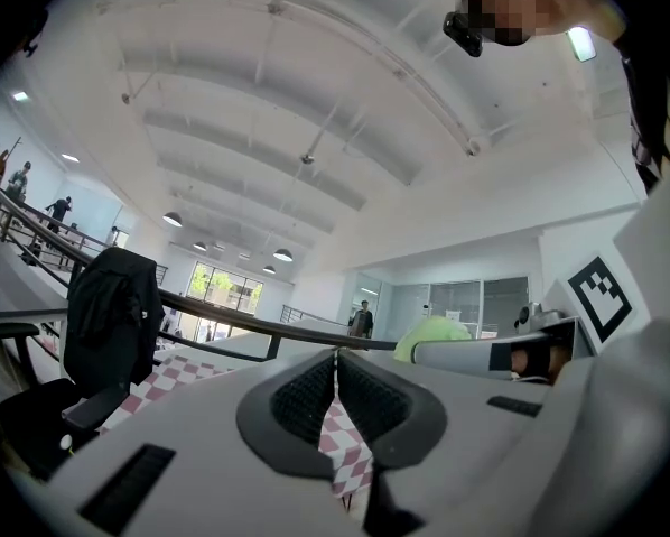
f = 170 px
Camera distance of the surface at 344,167? Use m. Just the number.
3.01

Between the surface at 401,186 and the vegetable near 430,334, which is further from where the shot was taken?
surface at 401,186

How far into the scene is the surface at 390,364, counting from the camera? Use m. Just the number.
0.08

Depth reading at the surface at 276,299? Use m. Just the number.
6.65

